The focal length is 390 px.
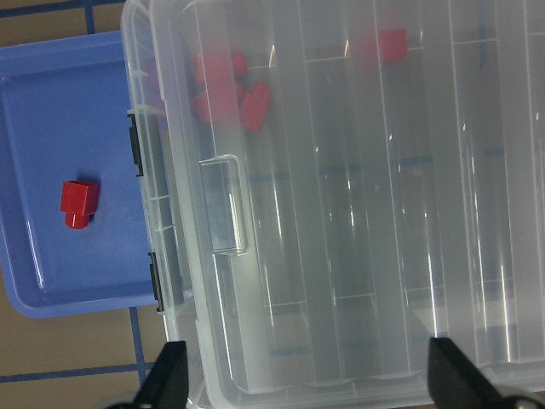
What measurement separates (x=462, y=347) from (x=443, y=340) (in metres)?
0.17

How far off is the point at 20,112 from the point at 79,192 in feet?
0.43

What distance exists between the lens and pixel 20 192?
49.9 centimetres

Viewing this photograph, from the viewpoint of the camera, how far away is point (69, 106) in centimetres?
48.8

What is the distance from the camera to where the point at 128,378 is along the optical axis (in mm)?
526

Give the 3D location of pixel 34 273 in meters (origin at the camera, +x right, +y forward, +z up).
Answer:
(-0.310, 0.508, -0.086)

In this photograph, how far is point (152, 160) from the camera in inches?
12.69

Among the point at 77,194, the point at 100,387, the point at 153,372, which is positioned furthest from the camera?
the point at 100,387

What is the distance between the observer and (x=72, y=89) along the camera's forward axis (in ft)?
1.59

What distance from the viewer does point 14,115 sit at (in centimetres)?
48.9

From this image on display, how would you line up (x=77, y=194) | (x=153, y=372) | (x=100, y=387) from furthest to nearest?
(x=100, y=387), (x=77, y=194), (x=153, y=372)

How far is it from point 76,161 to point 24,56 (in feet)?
0.44

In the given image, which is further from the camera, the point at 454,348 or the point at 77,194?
the point at 77,194

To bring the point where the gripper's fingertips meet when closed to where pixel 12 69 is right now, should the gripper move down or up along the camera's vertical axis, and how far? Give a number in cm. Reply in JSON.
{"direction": "up", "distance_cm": 22.3}

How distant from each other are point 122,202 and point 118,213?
0.049 feet

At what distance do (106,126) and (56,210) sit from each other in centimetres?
12.6

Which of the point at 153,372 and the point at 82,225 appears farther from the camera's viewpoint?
the point at 82,225

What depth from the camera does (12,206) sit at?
492 mm

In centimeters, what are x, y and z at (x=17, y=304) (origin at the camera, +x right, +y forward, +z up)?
(-31.9, 48.8, -12.2)

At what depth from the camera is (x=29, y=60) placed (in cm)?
47.0

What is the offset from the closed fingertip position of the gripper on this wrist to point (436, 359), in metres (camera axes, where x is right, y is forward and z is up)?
(0.044, -0.023, 0.004)

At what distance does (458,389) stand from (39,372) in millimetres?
574

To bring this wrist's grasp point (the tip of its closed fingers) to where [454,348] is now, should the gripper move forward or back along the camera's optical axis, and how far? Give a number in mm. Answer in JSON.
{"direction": "back", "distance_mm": 27}

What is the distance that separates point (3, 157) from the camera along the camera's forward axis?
1.598 feet

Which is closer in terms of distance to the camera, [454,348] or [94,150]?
[454,348]

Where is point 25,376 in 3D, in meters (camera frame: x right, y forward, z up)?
(-0.335, 0.526, -0.228)

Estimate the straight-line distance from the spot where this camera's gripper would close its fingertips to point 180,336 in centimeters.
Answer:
19.5
